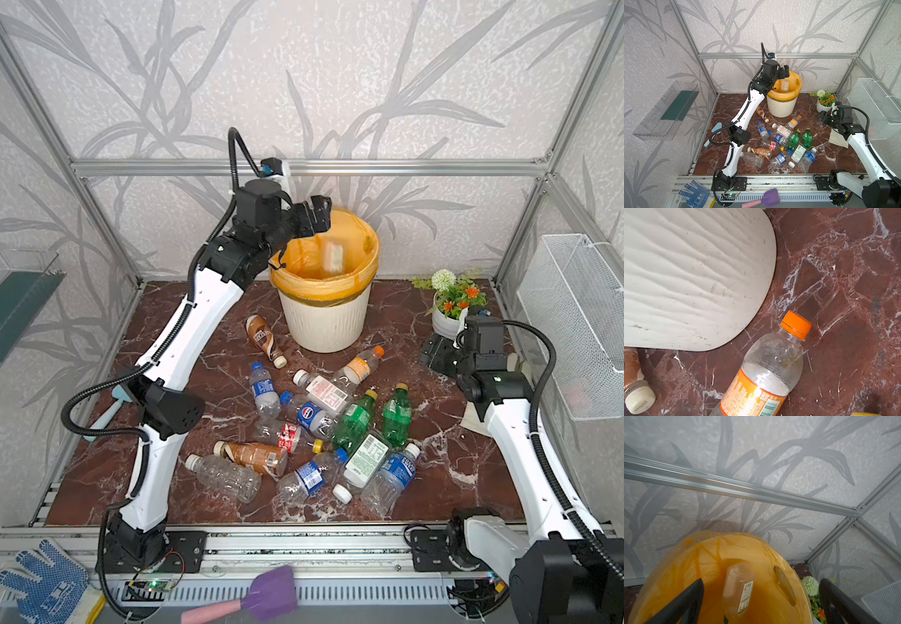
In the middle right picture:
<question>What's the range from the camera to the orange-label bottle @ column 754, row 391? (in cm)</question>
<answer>30.0 centimetres</answer>
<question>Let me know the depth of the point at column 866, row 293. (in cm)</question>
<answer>30.6 centimetres</answer>
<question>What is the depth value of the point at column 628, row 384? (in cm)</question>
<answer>46.5 centimetres</answer>
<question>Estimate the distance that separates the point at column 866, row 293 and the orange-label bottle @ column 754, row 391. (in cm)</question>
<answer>15.0 centimetres</answer>
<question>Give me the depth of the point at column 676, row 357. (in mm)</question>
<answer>473 millimetres</answer>
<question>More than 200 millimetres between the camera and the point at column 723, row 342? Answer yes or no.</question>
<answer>yes</answer>
